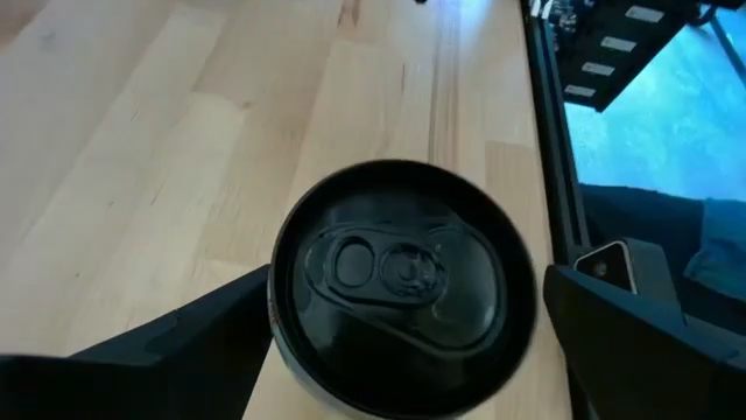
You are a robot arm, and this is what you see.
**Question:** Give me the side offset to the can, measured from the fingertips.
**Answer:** 0.5 centimetres to the left.

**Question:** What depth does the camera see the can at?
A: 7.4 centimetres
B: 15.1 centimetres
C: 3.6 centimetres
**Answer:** A: 7.4 centimetres

